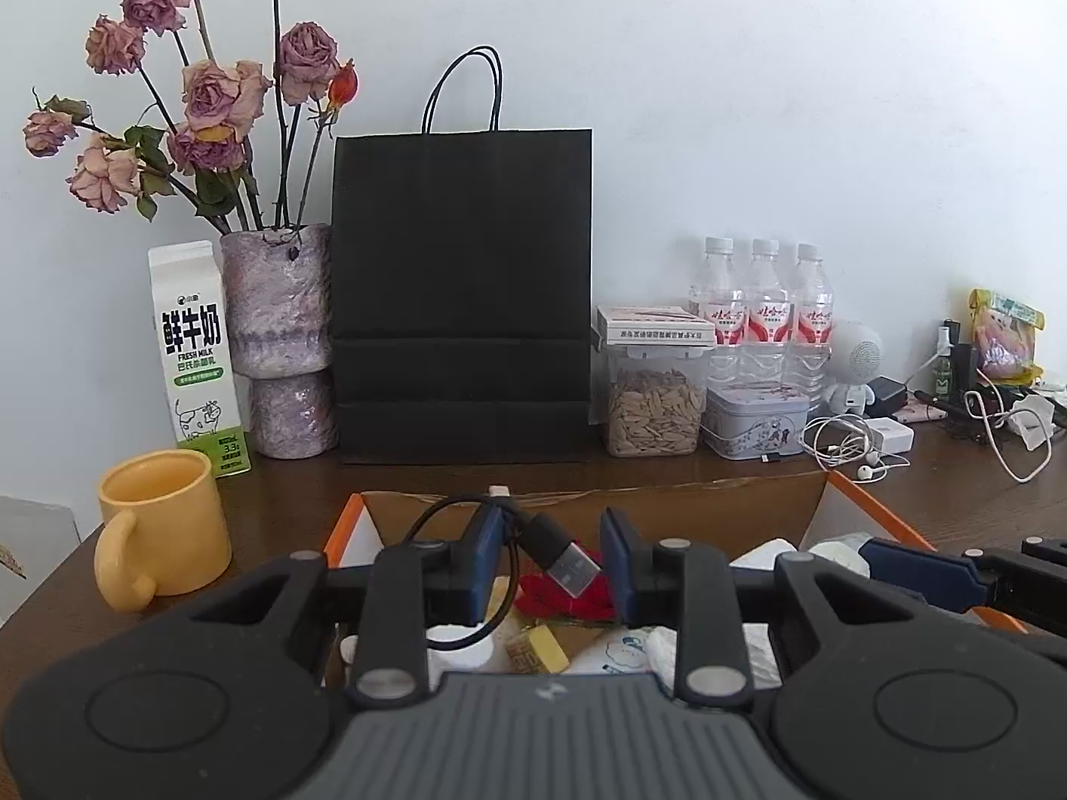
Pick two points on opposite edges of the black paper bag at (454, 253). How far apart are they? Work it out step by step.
Real span ≈ 24.8 cm
Endpoints: (332, 253), (589, 255)
Apparent span = √((589 − 332)² + (255 − 253)²) = 257 px
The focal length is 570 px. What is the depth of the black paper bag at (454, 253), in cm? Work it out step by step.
Depth = focal length × real span ÷ apparent span = 570 × 24.8 ÷ 257 = 55.0 cm
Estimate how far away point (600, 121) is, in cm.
59.7
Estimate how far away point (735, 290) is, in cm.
63.1
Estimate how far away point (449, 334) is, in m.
0.53
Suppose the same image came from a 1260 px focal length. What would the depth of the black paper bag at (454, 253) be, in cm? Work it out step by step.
Depth = focal length × real span ÷ apparent span = 1260 × 24.8 ÷ 257 = 121.6 cm
